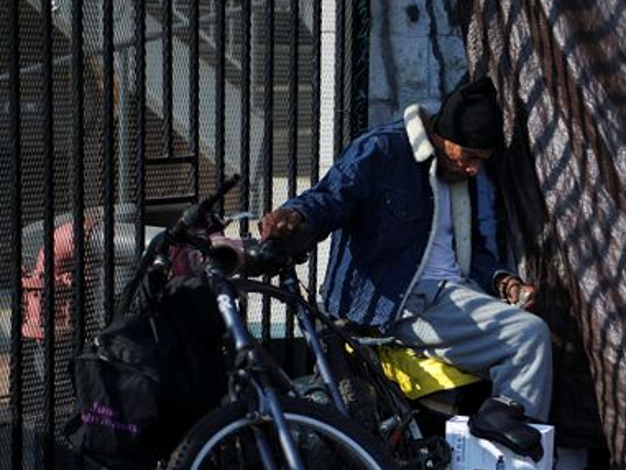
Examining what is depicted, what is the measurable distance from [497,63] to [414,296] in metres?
1.05

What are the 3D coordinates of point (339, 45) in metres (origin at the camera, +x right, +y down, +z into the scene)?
(0.12, -0.84, 6.59)

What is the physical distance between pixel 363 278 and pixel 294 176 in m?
0.63

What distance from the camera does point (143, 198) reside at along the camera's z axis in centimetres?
554

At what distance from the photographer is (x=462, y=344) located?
18.9 ft

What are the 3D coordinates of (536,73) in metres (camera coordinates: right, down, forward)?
(0.89, -0.65, 5.90)

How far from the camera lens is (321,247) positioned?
7168 mm

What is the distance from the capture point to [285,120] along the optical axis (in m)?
6.84

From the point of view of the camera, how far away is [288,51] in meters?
6.65

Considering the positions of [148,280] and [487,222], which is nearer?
[148,280]

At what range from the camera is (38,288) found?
5332mm

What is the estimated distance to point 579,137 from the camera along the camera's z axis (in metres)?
5.75

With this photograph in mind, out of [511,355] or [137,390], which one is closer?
[137,390]

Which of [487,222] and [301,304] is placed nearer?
[301,304]

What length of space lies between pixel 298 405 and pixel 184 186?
4.79ft

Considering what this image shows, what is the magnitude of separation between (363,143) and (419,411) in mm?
1097

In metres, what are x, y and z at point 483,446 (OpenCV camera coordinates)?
(0.63, 0.78, 5.43)

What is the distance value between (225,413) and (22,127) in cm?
122

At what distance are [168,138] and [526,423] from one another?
172 centimetres

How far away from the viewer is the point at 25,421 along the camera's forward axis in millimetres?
5323

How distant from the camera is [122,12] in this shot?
19.9ft
